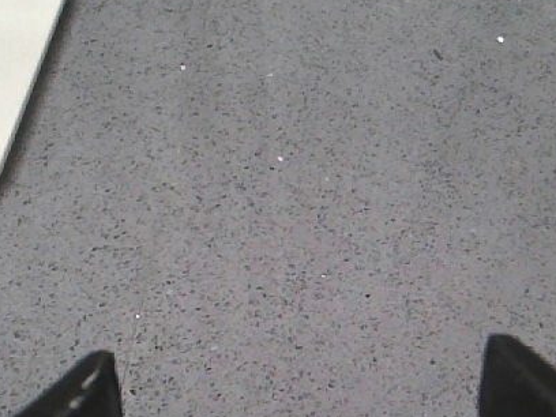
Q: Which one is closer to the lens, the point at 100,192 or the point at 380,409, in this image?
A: The nearer one is the point at 380,409.
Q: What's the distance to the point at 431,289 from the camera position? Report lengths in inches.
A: I'd say 14.6 in.
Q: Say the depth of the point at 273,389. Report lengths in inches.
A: It's 13.0 in away.
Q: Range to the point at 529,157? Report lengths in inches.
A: Somewhere near 17.0 in.
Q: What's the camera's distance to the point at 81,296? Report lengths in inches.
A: About 13.8 in from the camera.
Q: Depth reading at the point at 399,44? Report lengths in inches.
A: Maybe 19.1 in.
